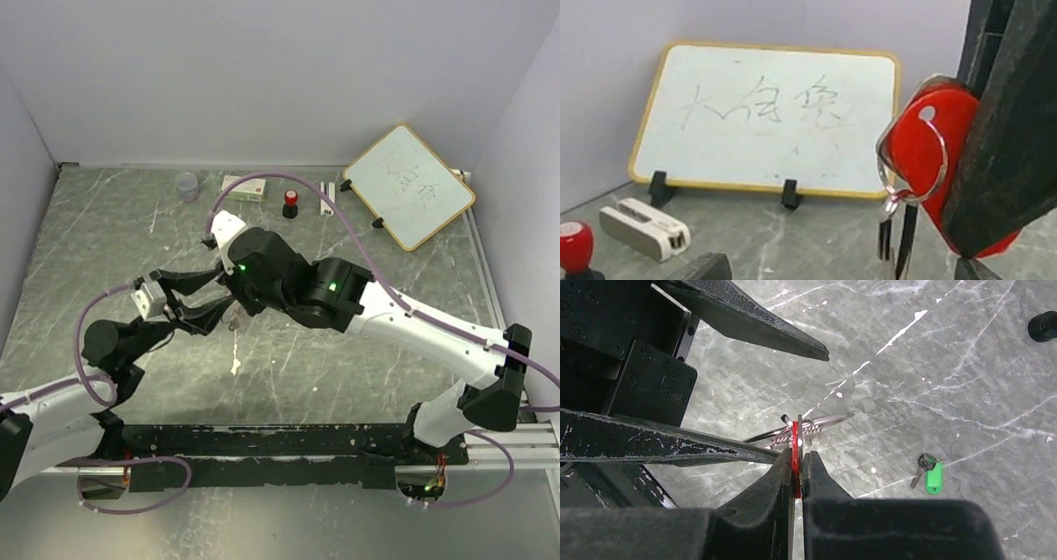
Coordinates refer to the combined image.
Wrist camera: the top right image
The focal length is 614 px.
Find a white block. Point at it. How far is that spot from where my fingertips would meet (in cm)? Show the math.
Where the fingertips would meet: pixel (870, 277), depth ≈ 14.9 cm
White block: pixel (643, 228), depth ≈ 59.4 cm
Forward = object depth - fingertip depth = 59.4 - 14.9 = 44.5 cm
Right of the fingertips ≈ -21.6 cm
Down from the fingertips ≈ 0.8 cm
Total distance = √(forward² + right² + down²) = √(44.5² + (-21.6)² + 0.8²) = 49.5 cm
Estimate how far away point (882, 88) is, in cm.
74.8
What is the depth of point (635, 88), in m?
0.74
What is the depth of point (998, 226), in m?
0.14
